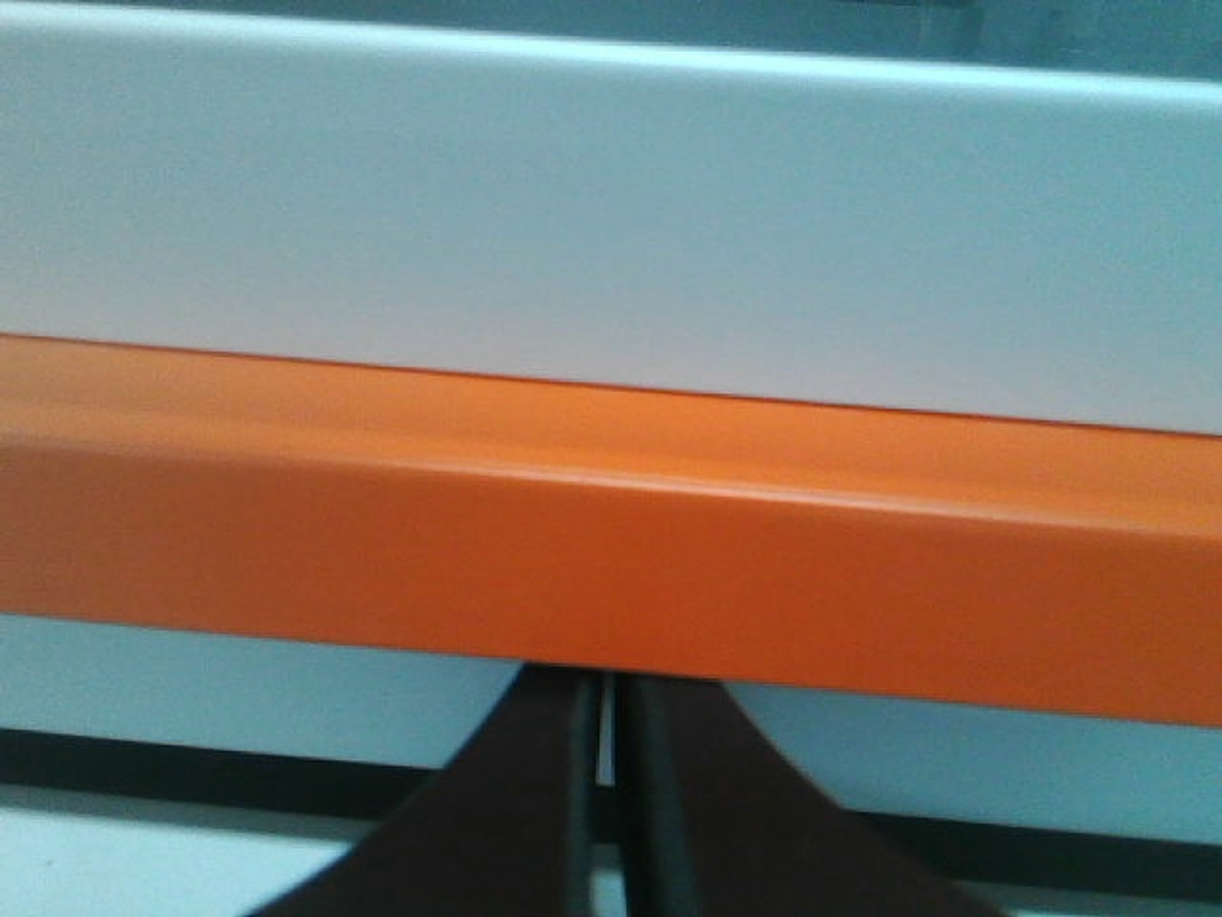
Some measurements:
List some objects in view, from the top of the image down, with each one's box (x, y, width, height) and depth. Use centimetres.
1. white metal panel: [0, 2, 1222, 432], 9.8 cm
2. orange metal beam: [0, 336, 1222, 390], 8.9 cm

